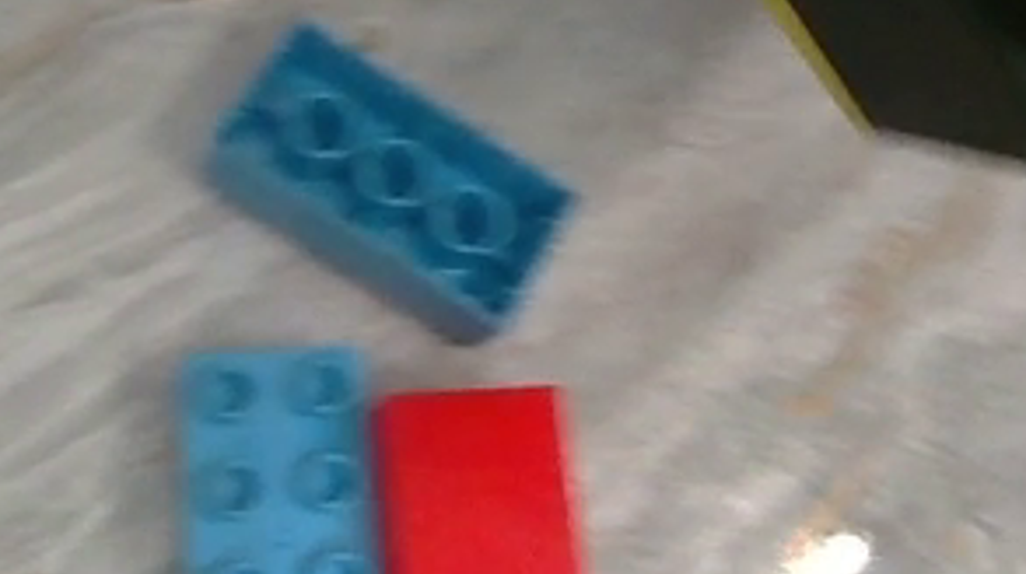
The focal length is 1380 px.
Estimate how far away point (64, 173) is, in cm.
25.9
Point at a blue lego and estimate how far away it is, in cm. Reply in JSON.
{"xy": [337, 152], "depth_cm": 25.2}
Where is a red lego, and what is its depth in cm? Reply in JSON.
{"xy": [477, 491], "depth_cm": 22.7}
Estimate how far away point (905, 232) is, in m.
0.31
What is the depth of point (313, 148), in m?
0.25
